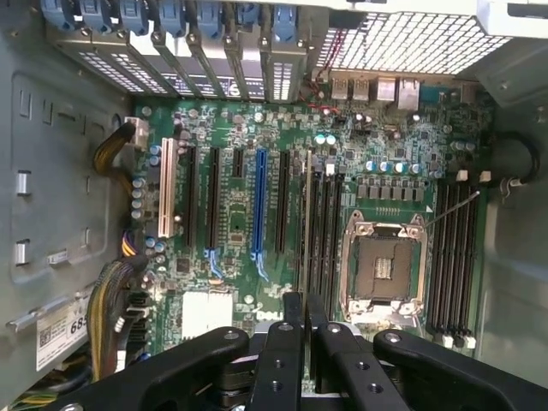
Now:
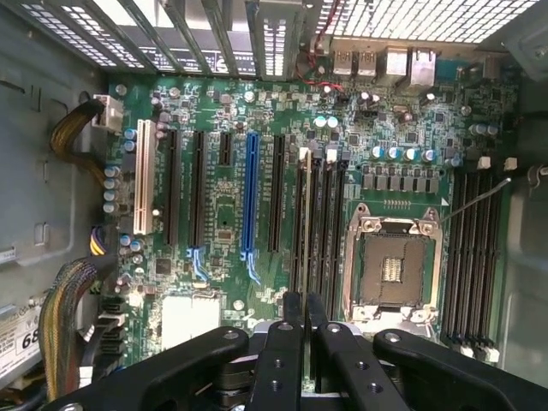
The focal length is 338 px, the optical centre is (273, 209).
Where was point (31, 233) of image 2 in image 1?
[78, 237]
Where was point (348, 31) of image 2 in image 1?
[344, 63]
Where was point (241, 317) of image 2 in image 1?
[251, 309]
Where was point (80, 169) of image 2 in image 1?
[113, 181]
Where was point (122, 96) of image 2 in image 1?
[147, 116]
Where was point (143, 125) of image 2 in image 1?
[167, 143]
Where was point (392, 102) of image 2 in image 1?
[383, 122]
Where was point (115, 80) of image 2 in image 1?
[141, 103]
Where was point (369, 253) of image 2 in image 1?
[363, 253]
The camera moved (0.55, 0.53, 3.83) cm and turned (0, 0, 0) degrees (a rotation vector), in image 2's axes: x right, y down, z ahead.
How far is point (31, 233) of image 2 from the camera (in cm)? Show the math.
Same point in image 1: (78, 237)
Lens distortion: small
Corrected for the turn = (78, 237) rotated by (0, 0, 0) degrees = (78, 237)
Shift in x = 78 − 31 = 47 px
Pixels from centre = 78 − 273 = -195 px
Depth = (focal length × move right − pixels from centre × move ahead) / shift = (338 × 0.55 − (-195) × 3.83) / 47 = (185.9 − (-746.85)) / 47 = 932.75 / 47 = 19.8 cm
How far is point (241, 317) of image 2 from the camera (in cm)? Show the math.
Same point in image 1: (251, 309)
Lens distortion: small
Corrected for the turn = (251, 309) rotated by (0, 0, 0) degrees = (251, 309)
Shift in x = 251 − 241 = 10 px
Pixels from centre = 251 − 273 = -22 px
Depth = (focal length × move right − pixels from centre × move ahead) / shift = (338 × 0.55 − (-22) × 3.83) / 10 = (185.9 − (-84.26)) / 10 = 270.16 / 10 = 27.0 cm
